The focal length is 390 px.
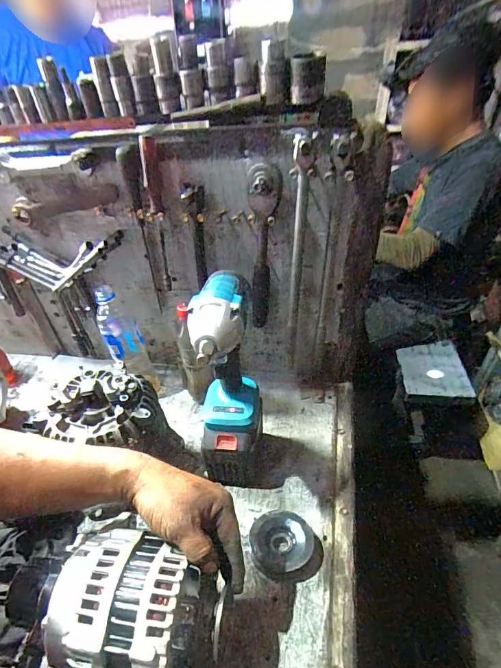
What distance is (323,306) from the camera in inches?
26.30

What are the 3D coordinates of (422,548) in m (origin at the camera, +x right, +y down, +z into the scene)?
(0.644, 0.816, 1.367)

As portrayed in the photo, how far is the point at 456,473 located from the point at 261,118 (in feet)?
4.83

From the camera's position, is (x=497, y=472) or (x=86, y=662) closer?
(x=86, y=662)

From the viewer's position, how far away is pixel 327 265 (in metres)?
0.62

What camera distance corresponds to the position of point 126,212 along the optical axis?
23.97 inches

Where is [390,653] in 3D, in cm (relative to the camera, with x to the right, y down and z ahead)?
(47.3, 107.6, 114.3)

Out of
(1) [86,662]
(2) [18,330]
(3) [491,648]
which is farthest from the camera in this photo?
(3) [491,648]

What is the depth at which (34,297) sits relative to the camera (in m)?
0.72

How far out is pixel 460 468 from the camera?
4.853ft

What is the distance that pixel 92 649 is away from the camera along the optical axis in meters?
0.27

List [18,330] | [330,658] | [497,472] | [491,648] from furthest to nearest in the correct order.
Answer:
1. [497,472]
2. [491,648]
3. [18,330]
4. [330,658]

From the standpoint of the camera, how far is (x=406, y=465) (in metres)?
1.59

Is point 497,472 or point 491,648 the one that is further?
point 497,472

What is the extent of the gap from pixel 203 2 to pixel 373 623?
3.05 meters

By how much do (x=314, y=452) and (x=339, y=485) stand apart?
0.218 feet

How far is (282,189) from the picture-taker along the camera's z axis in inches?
21.24

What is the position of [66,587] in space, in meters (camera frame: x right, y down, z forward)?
(-0.174, 0.239, 0.312)

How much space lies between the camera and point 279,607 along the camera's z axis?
1.327 ft

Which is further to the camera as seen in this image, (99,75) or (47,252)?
(47,252)

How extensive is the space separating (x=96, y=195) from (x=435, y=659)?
1562mm

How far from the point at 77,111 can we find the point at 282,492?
58.3cm

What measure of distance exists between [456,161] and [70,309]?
3.753ft
